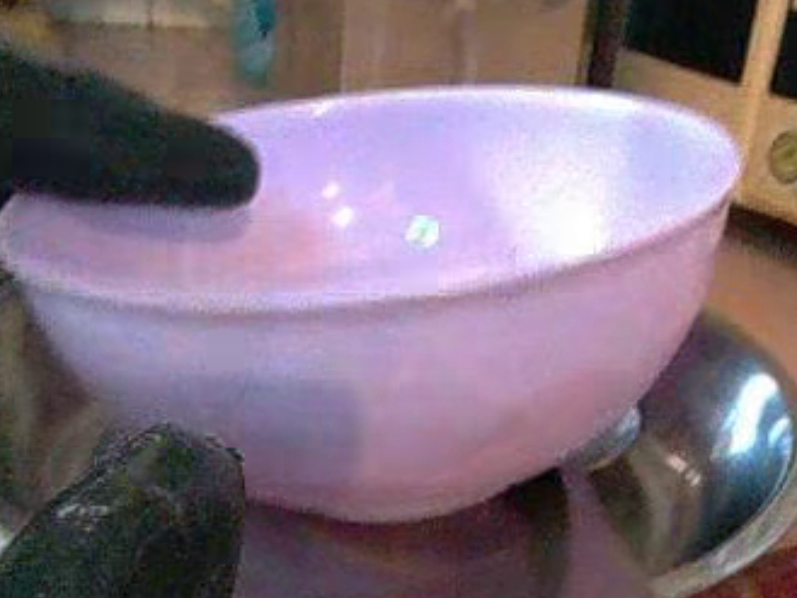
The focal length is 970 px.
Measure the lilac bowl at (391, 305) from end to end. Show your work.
Actual size ≈ 11.2 cm
Opposite edges: (42, 326), (705, 287)
Apparent size = √((705 − 42)² + (326 − 287)²) = 664 px
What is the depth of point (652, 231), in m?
0.155
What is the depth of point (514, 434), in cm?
16.3
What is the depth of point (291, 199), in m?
0.244
